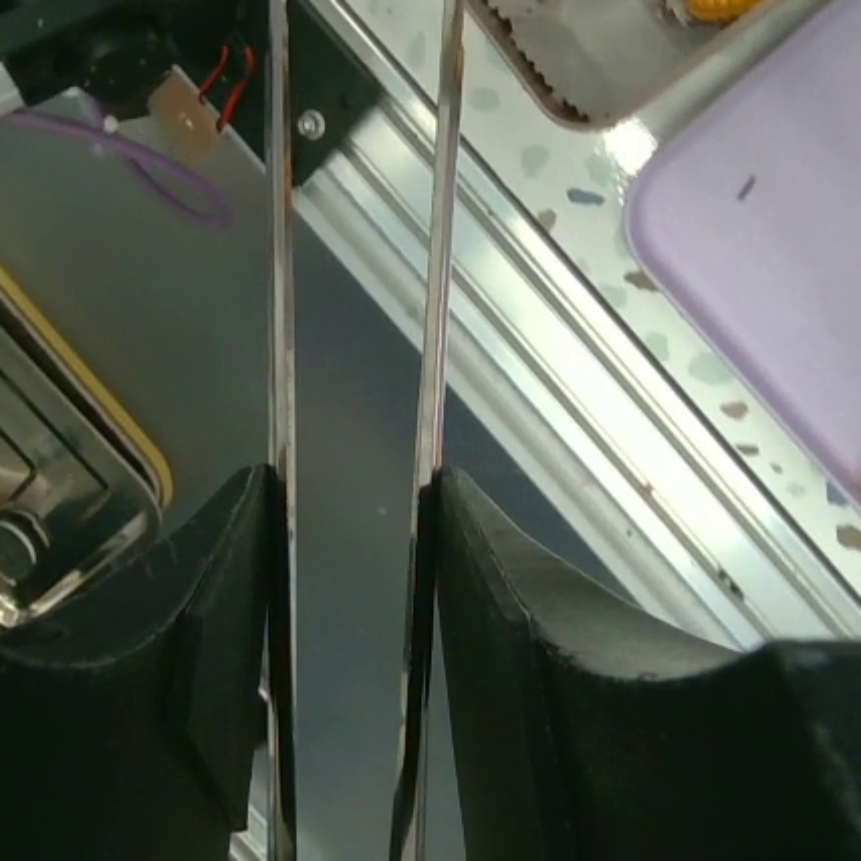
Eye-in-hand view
One statement says the purple tray located at <813, 220> is right of the image centre; another says it is left. Which should be rejected, the second or the first?
(A) the first
(B) the second
=> (B) the second
If the purple tray located at <813, 220> were shoved to the left across the picture, would it head toward the middle or the edge?
(A) the middle
(B) the edge
=> (A) the middle
